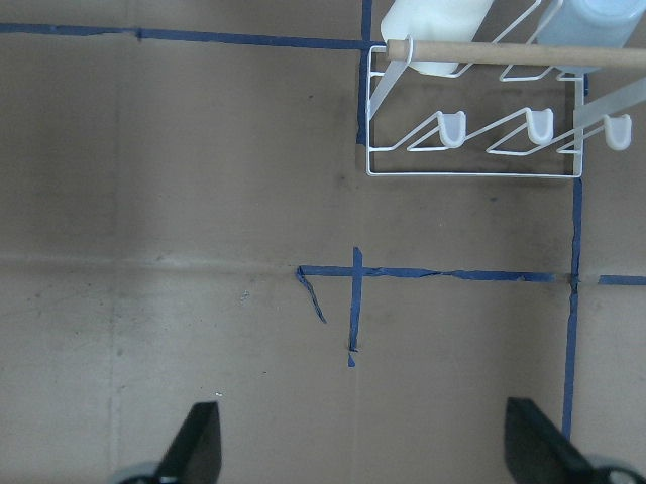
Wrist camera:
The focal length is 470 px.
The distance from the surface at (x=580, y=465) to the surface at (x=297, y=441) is 431mm.
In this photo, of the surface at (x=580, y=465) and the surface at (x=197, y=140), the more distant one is the surface at (x=197, y=140).
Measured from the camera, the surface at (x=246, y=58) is 488mm away.
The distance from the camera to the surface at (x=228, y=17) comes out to 487mm.
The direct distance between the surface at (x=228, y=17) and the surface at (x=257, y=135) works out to 125mm.
